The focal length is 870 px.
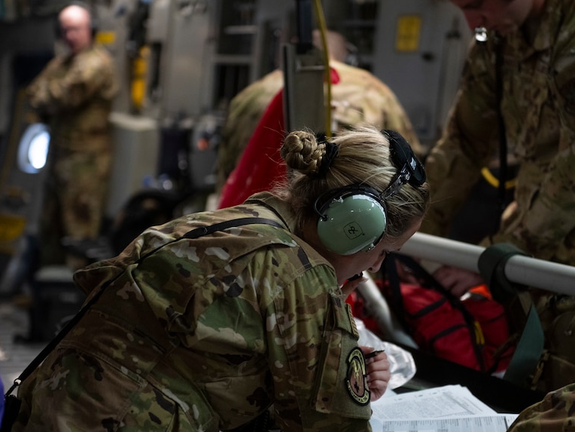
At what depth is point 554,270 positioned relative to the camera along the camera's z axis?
1.82 meters

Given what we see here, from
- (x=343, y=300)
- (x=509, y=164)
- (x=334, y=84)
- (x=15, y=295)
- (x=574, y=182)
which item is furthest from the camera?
(x=15, y=295)

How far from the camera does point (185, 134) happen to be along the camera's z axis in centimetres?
617

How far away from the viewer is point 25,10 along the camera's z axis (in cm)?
713

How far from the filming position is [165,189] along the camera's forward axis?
593cm

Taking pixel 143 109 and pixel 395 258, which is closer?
pixel 395 258

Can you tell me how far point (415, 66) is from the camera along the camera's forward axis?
429 cm

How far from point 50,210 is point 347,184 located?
5.48 meters

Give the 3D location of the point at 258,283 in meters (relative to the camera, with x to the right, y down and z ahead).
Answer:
(-0.05, 0.11, 1.37)

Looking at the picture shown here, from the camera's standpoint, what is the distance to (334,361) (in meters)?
1.36

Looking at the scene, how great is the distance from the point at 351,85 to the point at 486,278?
4.44 feet

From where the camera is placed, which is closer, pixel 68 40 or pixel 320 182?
pixel 320 182

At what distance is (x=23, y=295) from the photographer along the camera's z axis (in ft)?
21.1

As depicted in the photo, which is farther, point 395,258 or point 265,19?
point 265,19

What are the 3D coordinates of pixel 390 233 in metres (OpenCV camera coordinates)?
(0.18, 0.03, 1.54)

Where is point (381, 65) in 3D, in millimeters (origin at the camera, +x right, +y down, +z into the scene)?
(486, -780, 4511)

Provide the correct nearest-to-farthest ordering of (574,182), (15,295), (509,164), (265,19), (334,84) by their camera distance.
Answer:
(574,182), (334,84), (509,164), (265,19), (15,295)

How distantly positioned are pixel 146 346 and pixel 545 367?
1.03 meters

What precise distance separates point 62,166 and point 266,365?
211 inches

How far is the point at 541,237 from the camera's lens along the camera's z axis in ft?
7.02

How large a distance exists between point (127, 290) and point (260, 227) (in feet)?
0.78

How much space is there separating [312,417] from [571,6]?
51.5 inches

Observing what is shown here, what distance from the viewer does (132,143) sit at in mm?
6469
